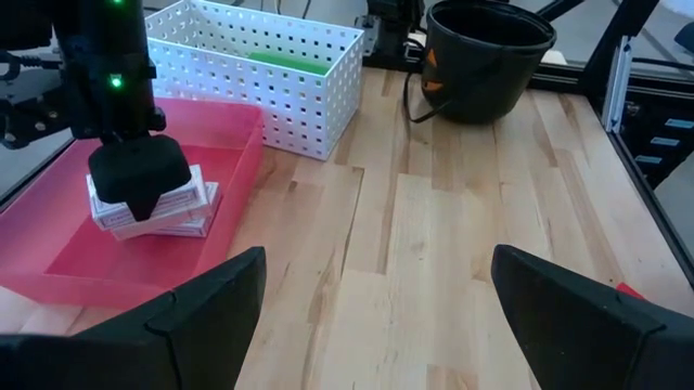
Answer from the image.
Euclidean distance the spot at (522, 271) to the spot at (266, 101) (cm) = 39.3
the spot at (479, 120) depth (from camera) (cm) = 53.0
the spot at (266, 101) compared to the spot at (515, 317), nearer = spot at (515, 317)
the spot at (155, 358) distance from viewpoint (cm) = 5.5
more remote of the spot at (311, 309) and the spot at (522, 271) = spot at (311, 309)
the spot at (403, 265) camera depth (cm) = 36.7
